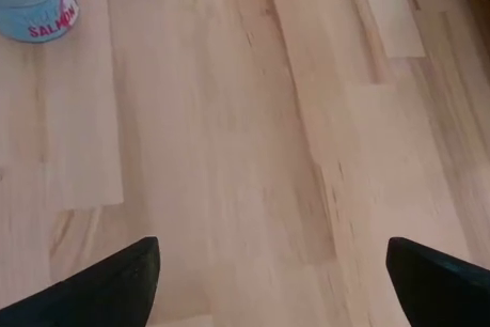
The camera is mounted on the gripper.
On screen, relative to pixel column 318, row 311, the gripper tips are higher.
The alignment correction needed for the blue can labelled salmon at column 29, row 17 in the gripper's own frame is 16 cm to the left and 8 cm up.
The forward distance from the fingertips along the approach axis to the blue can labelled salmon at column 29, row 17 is 16 cm.
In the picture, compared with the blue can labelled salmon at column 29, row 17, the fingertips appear lower.
